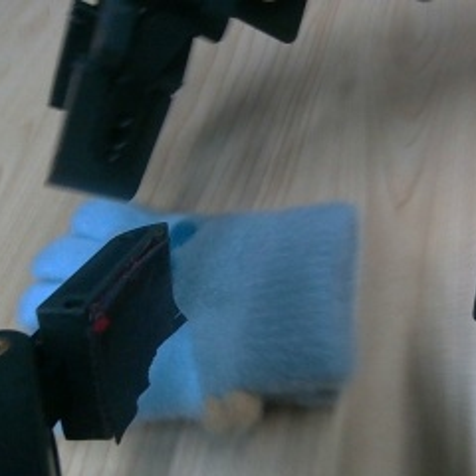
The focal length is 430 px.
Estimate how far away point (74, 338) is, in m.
0.066
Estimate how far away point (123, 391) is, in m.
0.076
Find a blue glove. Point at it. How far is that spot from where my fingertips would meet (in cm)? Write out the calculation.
Where the fingertips would meet: at (322, 266), depth: about 11.4 cm
Blue glove: at (262, 264), depth: about 14.6 cm
Ahead = object depth - fingertip depth = 14.6 - 11.4 = 3.2 cm
Right of the fingertips: about -1.7 cm
Down from the fingertips: about 0.1 cm
Straight-line distance = sqrt(ahead^2 + right^2 + down^2) = sqrt(3.2^2 + (-1.7)^2 + 0.1^2) = 3.6 cm
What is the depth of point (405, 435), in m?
0.122
